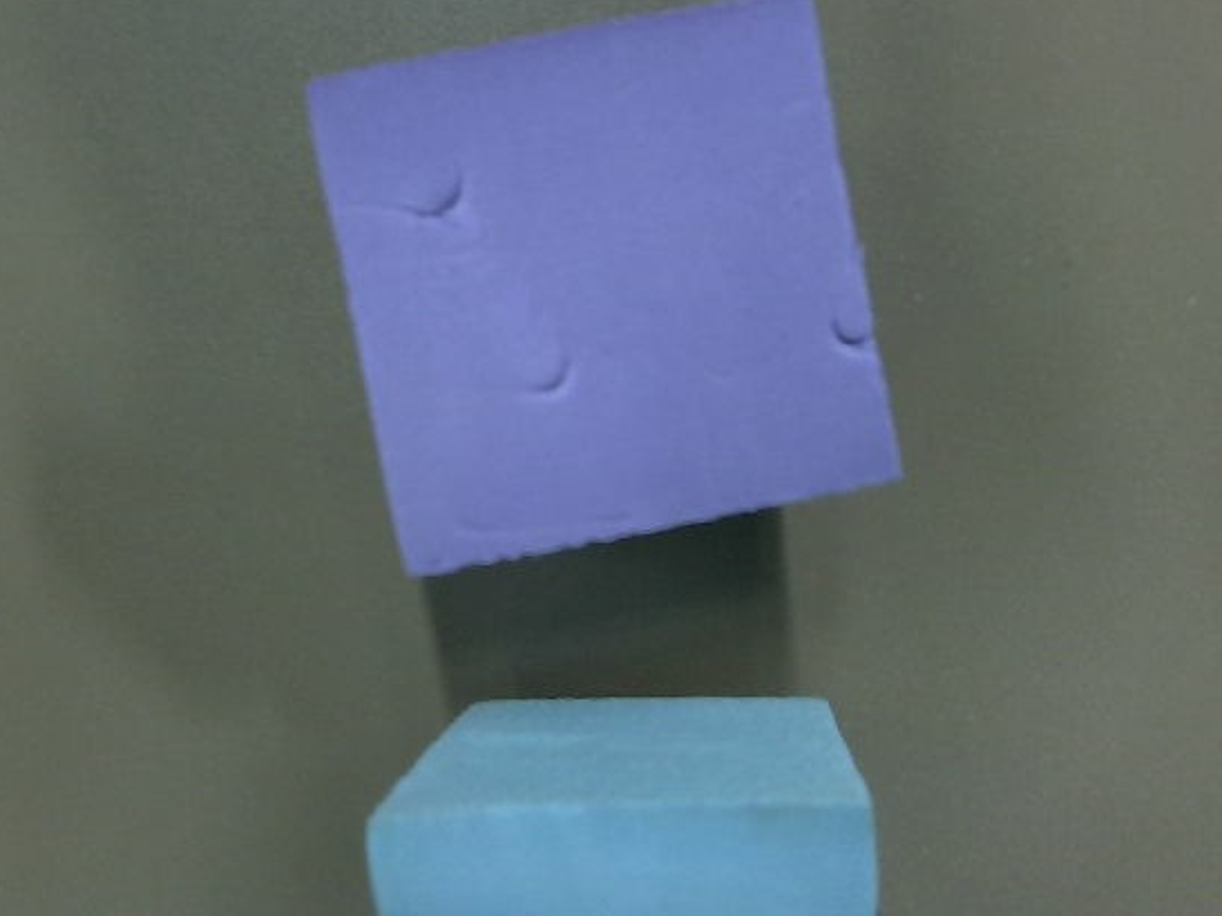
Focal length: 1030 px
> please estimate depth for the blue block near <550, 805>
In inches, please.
4.6in
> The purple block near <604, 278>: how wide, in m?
0.060m
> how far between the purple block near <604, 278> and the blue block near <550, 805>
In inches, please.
2.4in
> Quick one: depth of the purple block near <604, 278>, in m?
0.122m
